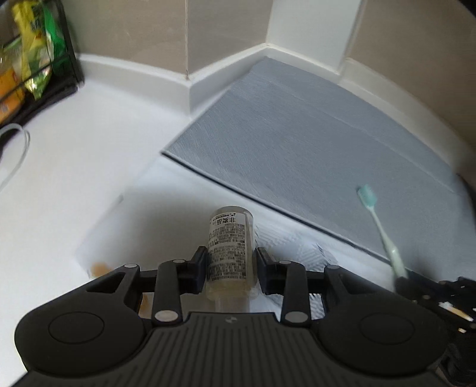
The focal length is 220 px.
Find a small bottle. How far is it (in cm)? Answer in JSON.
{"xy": [232, 273], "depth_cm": 12.3}
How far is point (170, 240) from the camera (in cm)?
17.9
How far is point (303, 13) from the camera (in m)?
0.269
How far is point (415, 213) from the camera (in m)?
0.228
